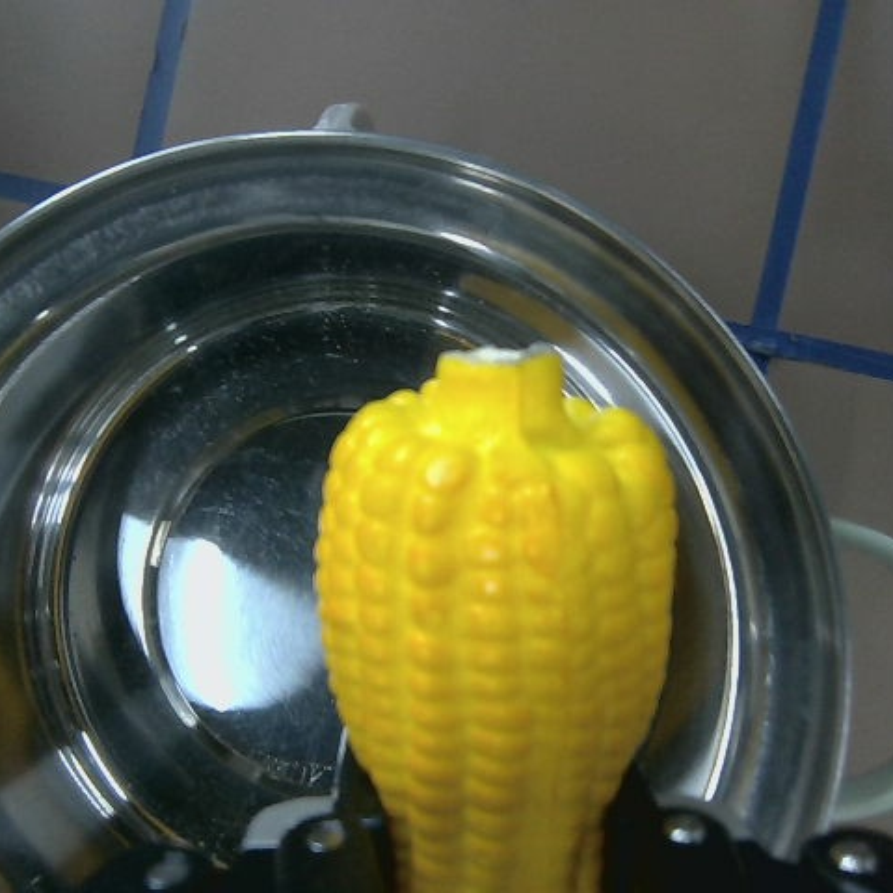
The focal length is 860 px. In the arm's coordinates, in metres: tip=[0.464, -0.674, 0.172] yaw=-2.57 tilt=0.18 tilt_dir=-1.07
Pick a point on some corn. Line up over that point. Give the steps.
Corn: pixel (495, 547)
Where the gripper would land: (479, 760)
Gap right in the image ≈ 0.000 m
Gap up in the image ≈ 0.041 m
Image right, in the arm's axes = (cos(yaw), sin(yaw)) = (cos(-2.57), sin(-2.57)) = (-0.841, -0.541)
Image up, in the arm's axes = (-sin(yaw), cos(yaw)) = (0.541, -0.841)
Move = gap right · image right + gap up · image up = 0.000 · (-0.841, -0.541) + 0.041 · (0.541, -0.841) = (0.022, -0.034) m
Goal = tip + move = (0.464, -0.674) + (0.022, -0.034) = (0.486, -0.708) m
Length of the move = √(0.022² + (-0.034)²) = 0.040 m
Lined up to begin with (within 0.02 m)? 0.040 ≥ 0.02, so no
